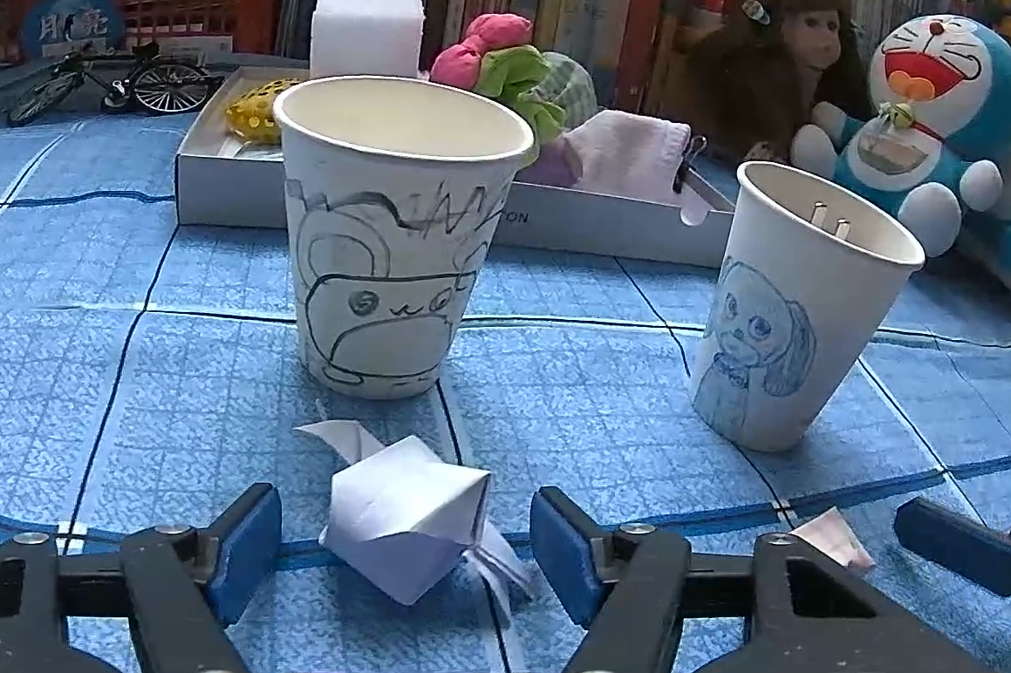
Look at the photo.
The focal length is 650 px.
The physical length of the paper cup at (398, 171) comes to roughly 4.2 in.
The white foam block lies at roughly 12.7 in from the camera.
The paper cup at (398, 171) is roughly 2.4 in across.
